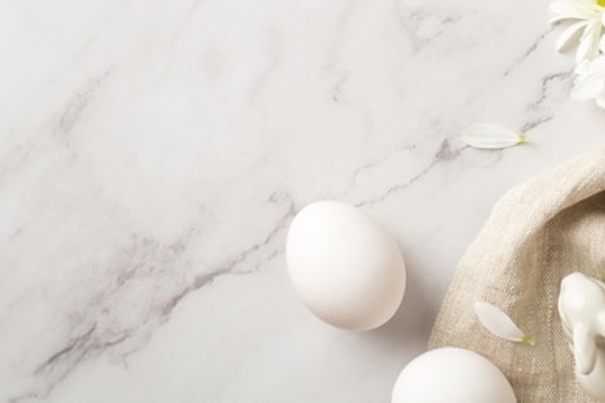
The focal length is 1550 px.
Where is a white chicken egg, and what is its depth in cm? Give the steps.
Location: (346, 266)
Opposite edges: (302, 209), (386, 321)
Span in the image = √((386 − 302)² + (321 − 209)²) = 140 px
Physical span ≈ 5.7 cm
Distance = focal length × physical span ÷ span in the image = 1550 × 5.7 ÷ 140 = 63.1 cm
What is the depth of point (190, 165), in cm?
67.3
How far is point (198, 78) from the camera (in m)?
0.674
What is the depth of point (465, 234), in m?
0.676
